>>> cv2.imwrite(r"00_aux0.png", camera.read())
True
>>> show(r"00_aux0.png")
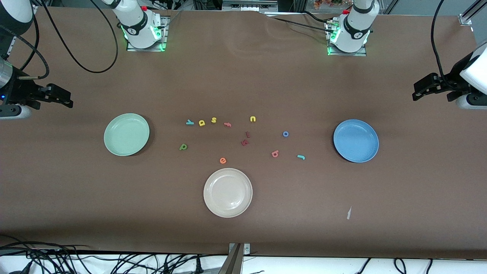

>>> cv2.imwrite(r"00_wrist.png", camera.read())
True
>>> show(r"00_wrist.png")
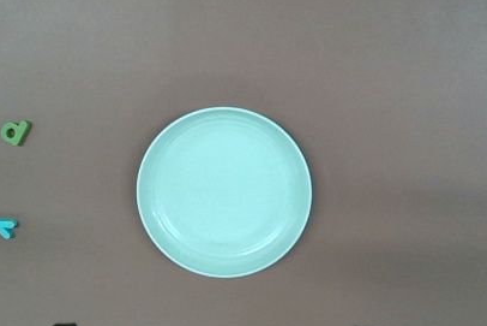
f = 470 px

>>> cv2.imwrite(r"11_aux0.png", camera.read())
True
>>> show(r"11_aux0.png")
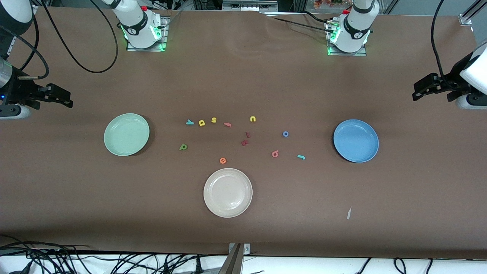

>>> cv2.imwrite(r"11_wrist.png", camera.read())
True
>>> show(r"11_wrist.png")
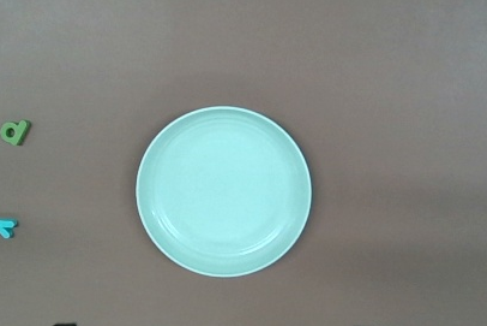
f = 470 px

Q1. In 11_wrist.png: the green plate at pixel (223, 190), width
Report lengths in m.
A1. 0.199 metres

